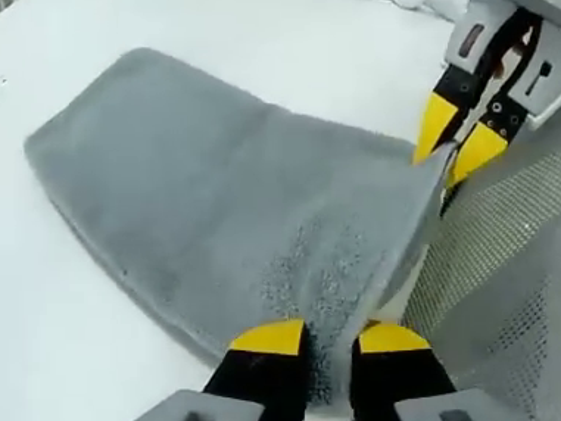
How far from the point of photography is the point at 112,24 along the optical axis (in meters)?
0.372

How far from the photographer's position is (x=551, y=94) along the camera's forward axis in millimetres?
114

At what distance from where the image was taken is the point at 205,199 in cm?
21.1

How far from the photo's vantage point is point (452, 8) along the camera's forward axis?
403mm

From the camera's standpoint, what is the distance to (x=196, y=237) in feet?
0.640

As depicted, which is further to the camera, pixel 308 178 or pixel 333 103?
pixel 333 103

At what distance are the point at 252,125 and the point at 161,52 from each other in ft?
0.549

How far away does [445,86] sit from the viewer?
0.510 feet

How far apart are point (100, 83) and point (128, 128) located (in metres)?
0.097

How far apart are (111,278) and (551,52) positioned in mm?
318

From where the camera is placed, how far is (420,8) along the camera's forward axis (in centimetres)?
44.0

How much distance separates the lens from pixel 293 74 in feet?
1.005

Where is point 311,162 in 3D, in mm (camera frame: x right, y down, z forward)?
(21, -33, 214)

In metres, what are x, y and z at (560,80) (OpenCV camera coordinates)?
(0.152, -0.070, 0.109)

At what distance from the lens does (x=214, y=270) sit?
18.0cm

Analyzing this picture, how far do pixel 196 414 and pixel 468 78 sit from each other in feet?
0.652

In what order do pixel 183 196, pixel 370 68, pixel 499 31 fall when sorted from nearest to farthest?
pixel 499 31
pixel 183 196
pixel 370 68

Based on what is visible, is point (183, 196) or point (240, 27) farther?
point (240, 27)

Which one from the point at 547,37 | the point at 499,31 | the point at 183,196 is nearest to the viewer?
the point at 547,37

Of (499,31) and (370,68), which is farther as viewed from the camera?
(370,68)

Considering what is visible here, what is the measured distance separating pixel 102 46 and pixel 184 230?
1.087 feet

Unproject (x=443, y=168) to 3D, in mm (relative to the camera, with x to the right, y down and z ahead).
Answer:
(90, -22, 155)

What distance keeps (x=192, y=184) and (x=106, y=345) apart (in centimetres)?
13.0
